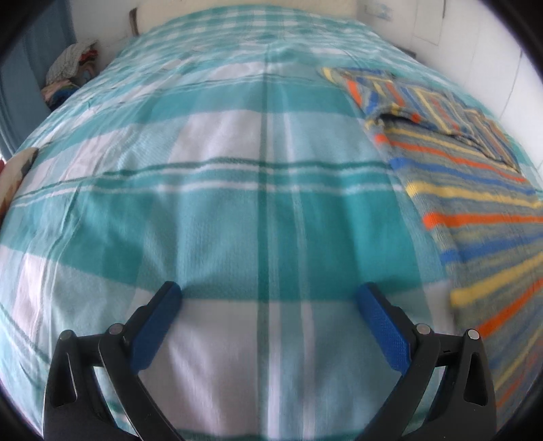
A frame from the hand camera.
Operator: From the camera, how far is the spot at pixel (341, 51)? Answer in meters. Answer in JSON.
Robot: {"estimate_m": 0.324}
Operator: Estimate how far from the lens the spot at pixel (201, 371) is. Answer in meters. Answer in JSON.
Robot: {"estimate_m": 0.073}
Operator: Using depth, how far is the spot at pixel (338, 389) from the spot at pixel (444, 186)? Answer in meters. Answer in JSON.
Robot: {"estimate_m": 0.159}
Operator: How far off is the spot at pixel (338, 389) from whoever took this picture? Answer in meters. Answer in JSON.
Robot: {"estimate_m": 0.067}
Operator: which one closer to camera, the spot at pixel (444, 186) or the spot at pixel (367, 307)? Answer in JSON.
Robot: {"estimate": "spot at pixel (367, 307)"}
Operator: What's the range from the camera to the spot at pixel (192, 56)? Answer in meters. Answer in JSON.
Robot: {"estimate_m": 0.362}
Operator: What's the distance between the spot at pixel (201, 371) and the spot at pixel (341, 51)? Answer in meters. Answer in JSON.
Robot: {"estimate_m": 0.549}
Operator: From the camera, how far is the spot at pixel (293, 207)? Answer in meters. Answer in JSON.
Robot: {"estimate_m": 0.120}
